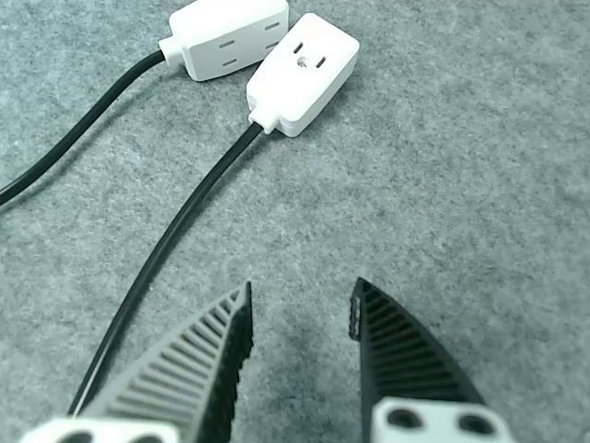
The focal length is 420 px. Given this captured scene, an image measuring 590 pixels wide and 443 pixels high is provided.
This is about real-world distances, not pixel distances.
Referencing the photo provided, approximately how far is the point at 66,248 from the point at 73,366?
0.045 metres

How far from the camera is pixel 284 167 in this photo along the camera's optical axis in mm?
186

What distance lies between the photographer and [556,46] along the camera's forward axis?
22.7 centimetres

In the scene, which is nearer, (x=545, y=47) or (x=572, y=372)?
(x=572, y=372)

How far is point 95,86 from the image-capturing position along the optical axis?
193 millimetres

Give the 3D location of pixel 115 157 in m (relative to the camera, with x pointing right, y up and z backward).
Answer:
(-0.077, 0.027, -0.181)

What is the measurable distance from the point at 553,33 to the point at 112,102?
23.2 cm

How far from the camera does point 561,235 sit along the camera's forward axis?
0.607ft

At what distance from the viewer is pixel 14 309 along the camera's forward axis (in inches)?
6.08

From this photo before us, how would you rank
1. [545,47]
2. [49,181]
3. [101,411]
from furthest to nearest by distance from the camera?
[545,47]
[49,181]
[101,411]

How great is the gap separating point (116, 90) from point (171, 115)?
0.024m

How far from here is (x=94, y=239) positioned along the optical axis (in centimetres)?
16.7

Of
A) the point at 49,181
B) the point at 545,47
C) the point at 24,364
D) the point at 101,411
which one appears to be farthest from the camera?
the point at 545,47

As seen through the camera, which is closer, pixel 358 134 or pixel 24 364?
pixel 24 364

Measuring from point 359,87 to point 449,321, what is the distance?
11.6 centimetres

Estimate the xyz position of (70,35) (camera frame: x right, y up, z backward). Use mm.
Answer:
(-108, 89, -202)

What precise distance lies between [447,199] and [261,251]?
86 millimetres

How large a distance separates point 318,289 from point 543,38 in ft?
0.616

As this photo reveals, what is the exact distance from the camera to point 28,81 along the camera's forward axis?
19.1cm

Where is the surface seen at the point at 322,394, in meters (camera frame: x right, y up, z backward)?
(0.010, -0.063, -0.154)

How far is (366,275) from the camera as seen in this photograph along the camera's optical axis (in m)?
0.171

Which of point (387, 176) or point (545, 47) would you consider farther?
point (545, 47)

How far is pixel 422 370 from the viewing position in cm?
9.0
